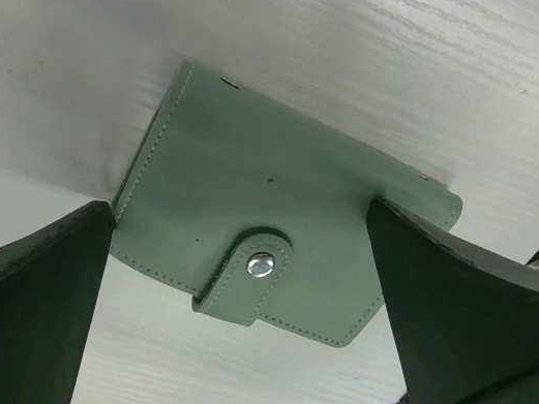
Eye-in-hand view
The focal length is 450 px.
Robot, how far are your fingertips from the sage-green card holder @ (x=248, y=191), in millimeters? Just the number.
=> 7
